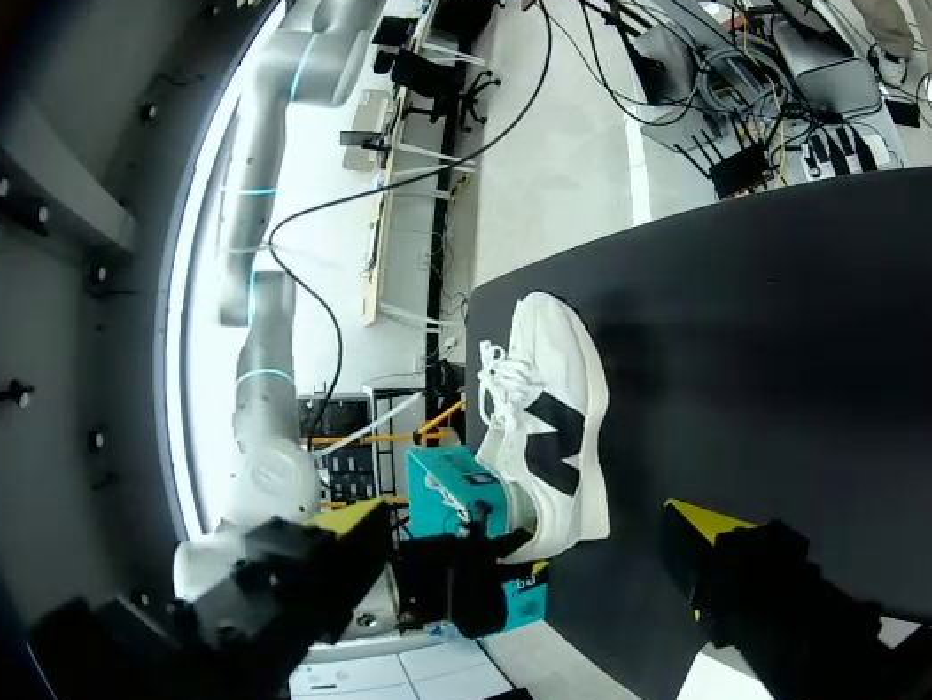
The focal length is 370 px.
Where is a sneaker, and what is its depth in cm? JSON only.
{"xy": [544, 385], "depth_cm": 37.1}
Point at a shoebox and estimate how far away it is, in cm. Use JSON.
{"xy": [450, 486], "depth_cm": 63.8}
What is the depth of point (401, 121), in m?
2.539
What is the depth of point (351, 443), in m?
2.731
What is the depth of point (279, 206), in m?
2.643
